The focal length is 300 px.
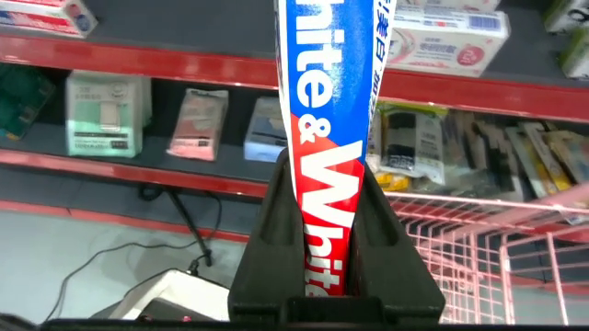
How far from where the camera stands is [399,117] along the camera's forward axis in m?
0.743

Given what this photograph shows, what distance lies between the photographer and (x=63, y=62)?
1.391ft

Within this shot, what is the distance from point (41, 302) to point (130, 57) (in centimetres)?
124.9

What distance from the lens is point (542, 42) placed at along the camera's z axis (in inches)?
15.42

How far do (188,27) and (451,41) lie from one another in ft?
1.077

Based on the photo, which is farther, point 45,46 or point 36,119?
point 36,119

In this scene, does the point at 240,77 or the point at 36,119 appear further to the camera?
the point at 36,119

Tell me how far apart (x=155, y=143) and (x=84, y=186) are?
21.88 inches

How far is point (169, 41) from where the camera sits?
1.312 feet

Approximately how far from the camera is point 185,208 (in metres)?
1.138

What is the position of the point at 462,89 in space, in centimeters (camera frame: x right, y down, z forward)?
(19.9, -8.9, 36.6)

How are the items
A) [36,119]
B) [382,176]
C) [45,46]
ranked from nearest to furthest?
[45,46] < [382,176] < [36,119]

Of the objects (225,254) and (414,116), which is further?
(225,254)

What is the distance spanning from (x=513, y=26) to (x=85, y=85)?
0.906m

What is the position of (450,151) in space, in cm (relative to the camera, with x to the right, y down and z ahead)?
(37.9, -3.1, 74.9)

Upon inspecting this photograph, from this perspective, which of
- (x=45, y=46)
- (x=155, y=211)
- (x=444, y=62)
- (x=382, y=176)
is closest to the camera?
(x=444, y=62)

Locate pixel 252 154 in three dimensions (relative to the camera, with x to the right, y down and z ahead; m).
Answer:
(-0.108, -0.023, 0.779)

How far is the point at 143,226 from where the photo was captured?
1.163 metres

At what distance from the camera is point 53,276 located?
1189 mm

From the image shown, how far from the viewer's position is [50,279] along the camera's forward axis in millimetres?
1185

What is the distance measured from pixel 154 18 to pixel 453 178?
682mm

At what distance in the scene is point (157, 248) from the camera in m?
1.210
